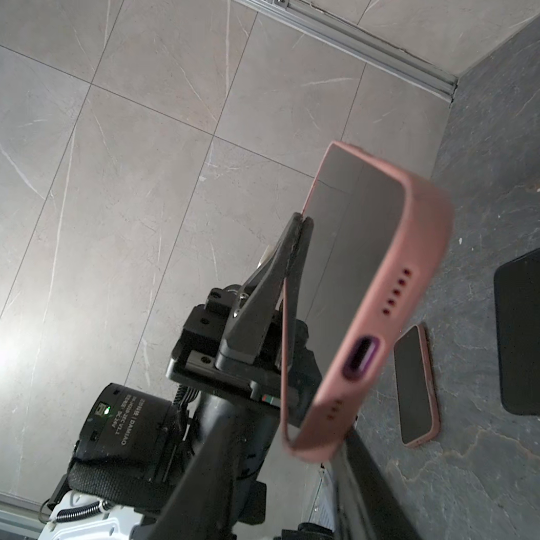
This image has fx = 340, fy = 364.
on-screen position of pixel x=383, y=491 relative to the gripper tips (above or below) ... below
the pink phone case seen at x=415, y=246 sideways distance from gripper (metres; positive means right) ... 0.026
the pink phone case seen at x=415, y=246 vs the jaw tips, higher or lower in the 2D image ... higher
